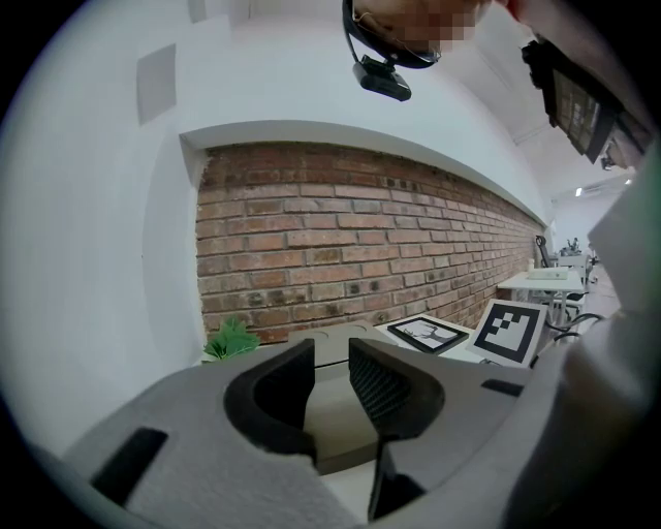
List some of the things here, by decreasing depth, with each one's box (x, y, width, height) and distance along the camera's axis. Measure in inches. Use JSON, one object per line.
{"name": "black framed picture", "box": [387, 317, 82, 37], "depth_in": 14.9}
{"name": "green plant", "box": [202, 316, 58, 48], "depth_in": 12.8}
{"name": "white desk", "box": [376, 314, 107, 49], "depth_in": 11.0}

